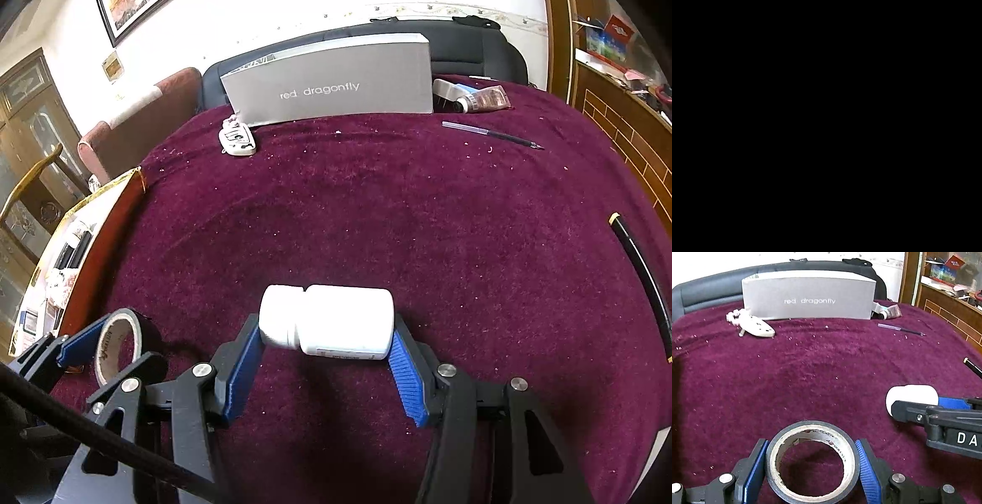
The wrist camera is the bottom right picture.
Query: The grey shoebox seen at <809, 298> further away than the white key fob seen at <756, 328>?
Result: yes
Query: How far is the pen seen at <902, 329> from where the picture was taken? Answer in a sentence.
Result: Seen from the camera, the pen seen at <902, 329> lies at a depth of 15 inches.
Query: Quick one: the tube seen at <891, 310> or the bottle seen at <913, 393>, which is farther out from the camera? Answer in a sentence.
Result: Checking the bottle seen at <913, 393> against the tube seen at <891, 310>, the farther from the camera turns out to be the tube.
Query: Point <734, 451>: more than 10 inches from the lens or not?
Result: no
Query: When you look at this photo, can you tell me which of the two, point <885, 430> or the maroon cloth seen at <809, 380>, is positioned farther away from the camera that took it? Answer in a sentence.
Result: When point <885, 430> and the maroon cloth seen at <809, 380> are compared by camera distance, the farther is the maroon cloth seen at <809, 380>.
